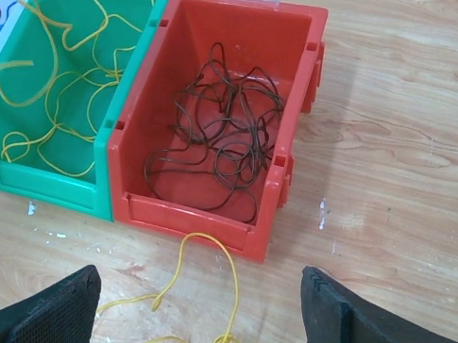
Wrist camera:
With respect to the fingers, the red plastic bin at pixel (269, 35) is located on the right.
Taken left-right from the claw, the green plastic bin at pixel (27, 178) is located 14.6 centimeters left.
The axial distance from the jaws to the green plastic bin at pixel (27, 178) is 15.5 centimeters.
